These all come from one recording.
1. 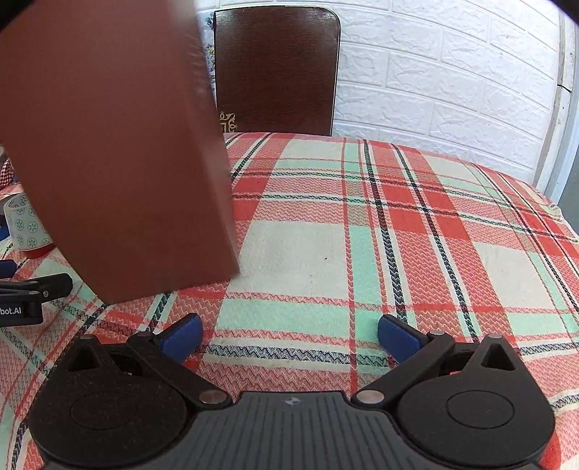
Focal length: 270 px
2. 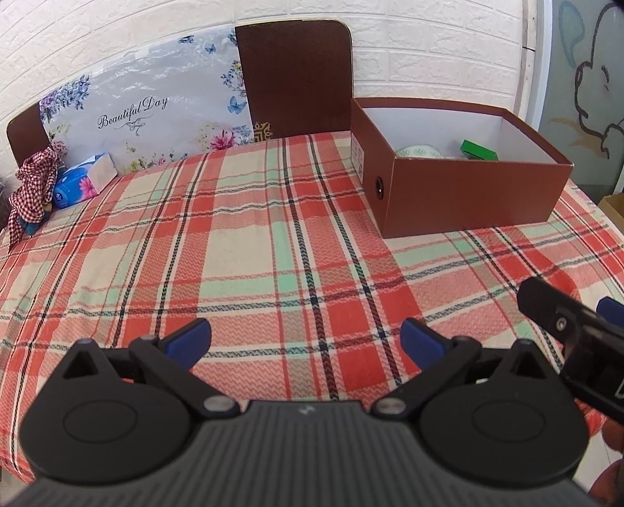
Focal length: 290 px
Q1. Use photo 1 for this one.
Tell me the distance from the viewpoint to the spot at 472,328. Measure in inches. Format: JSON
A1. {"answer_in": 6}

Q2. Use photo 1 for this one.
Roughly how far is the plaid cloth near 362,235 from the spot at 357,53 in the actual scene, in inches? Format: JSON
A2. {"answer_in": 14}

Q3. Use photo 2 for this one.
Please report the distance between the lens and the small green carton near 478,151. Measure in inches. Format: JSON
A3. {"answer_in": 15}

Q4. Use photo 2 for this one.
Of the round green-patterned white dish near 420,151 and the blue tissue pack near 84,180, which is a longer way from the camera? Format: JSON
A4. {"answer": "blue tissue pack"}

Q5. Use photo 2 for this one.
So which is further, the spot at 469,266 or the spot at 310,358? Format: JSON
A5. {"answer": "spot at 469,266"}

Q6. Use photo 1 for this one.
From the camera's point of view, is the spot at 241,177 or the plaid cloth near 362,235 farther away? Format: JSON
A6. {"answer": "spot at 241,177"}

